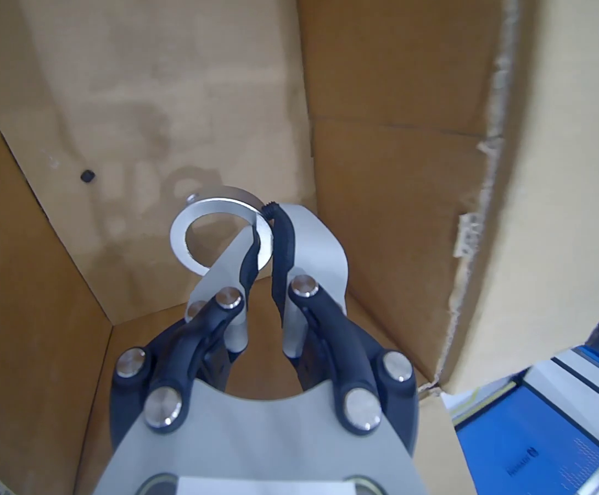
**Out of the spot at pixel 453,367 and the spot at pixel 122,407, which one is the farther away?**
Probably the spot at pixel 453,367.

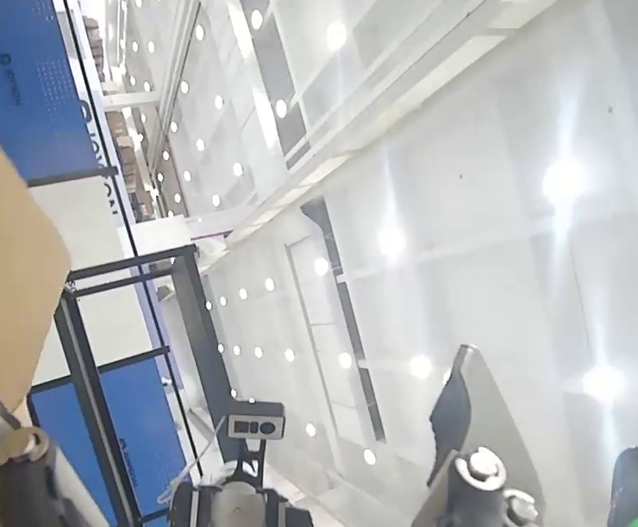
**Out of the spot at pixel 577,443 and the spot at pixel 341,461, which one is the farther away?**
Probably the spot at pixel 341,461.

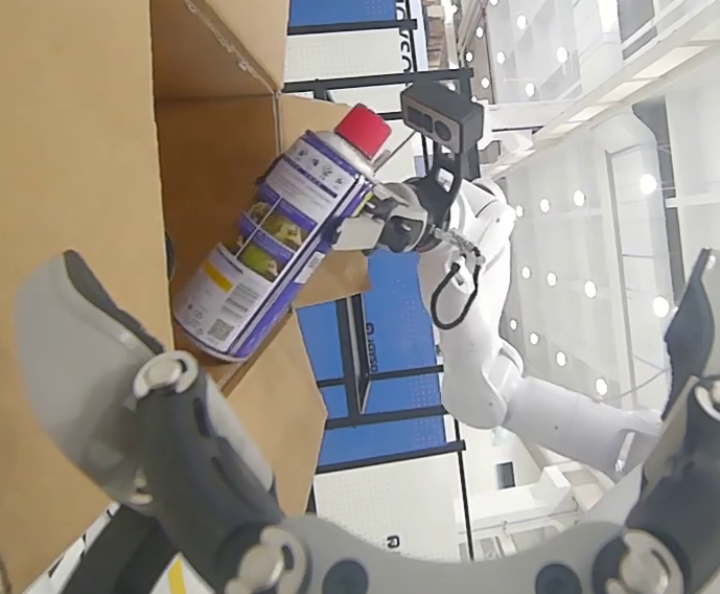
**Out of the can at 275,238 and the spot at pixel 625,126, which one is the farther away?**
Probably the spot at pixel 625,126.

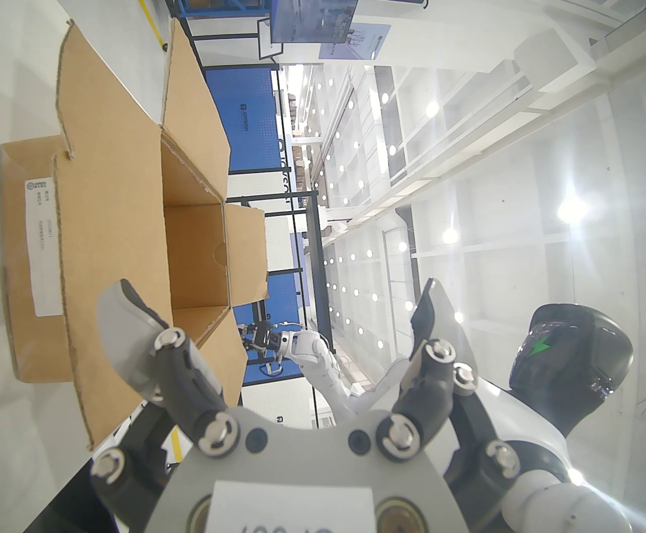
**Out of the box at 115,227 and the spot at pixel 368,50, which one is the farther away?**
Probably the spot at pixel 368,50.

